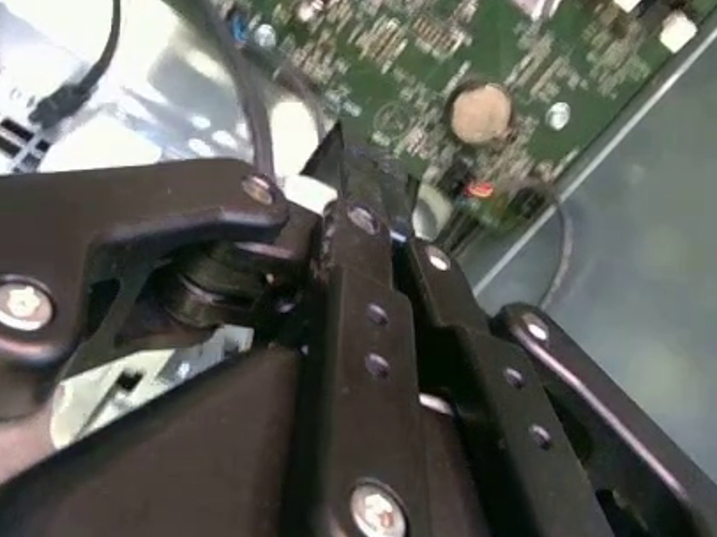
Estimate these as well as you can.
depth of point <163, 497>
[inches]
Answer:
2.5 inches
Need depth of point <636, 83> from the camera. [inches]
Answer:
9.3 inches
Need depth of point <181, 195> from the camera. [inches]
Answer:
3.9 inches
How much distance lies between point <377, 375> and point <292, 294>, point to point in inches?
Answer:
1.5 inches
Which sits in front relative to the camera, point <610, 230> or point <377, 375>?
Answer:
Point <377, 375>
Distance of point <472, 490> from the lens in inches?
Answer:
3.4 inches
